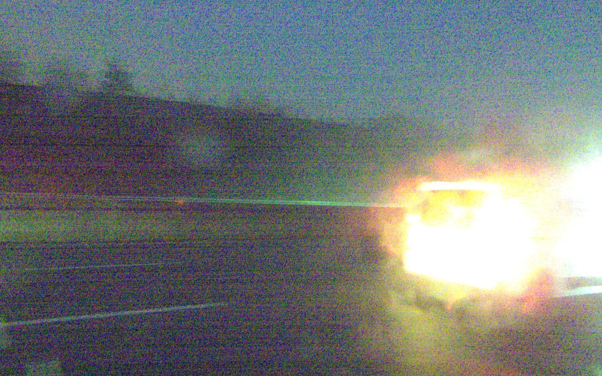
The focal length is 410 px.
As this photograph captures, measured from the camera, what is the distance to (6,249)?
980 centimetres

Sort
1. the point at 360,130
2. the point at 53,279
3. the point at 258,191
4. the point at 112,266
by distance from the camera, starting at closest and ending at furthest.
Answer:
the point at 53,279
the point at 112,266
the point at 258,191
the point at 360,130

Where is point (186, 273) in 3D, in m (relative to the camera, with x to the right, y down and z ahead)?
(-2.15, 1.53, 7.54)

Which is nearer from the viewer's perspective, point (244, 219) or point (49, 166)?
point (244, 219)

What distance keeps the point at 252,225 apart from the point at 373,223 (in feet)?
36.5

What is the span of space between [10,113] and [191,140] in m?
19.0

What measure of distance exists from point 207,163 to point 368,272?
139 ft

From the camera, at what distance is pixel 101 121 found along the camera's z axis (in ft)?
146

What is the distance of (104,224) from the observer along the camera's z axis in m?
13.0

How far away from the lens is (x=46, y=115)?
140 ft

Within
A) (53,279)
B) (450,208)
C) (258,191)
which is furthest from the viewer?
(258,191)

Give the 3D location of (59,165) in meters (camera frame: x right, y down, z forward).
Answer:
(-22.27, -1.95, 37.21)

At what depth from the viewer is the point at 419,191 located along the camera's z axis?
452cm

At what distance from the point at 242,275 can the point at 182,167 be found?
35452mm

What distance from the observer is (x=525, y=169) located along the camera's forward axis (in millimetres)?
5246

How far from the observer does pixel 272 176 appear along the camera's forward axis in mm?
47421

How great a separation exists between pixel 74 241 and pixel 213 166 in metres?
33.3

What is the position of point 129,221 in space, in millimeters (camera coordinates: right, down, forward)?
(-5685, 1080, 13398)

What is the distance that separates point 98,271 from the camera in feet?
24.7

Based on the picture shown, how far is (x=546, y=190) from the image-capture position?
5.73m

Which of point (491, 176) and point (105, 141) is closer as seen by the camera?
point (491, 176)

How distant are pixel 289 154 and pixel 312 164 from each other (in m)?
3.06

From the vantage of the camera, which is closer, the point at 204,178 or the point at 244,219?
the point at 244,219
